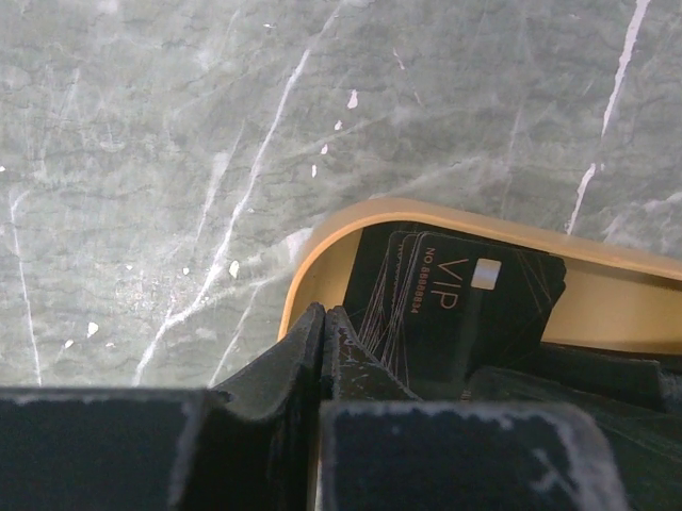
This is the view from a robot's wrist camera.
I'd like to know which is nearer the camera: the surface at column 426, row 214 or the surface at column 574, row 147. The surface at column 426, row 214
So how far away from us is the surface at column 389, row 398 in this picture? 7.6 cm
Depth estimate for the surface at column 216, row 64, please. 16.9 cm
What's the 3D distance the surface at column 269, row 248 to the surface at column 426, row 214? 6.9 cm
Tell me the distance from the viewpoint to the surface at column 136, row 38. 16.6 cm
The surface at column 83, row 267 is how far from the camera? 18.9 cm
Based on this photo, what's the distance between the surface at column 389, row 398 and the surface at column 216, row 64? 14.3 cm
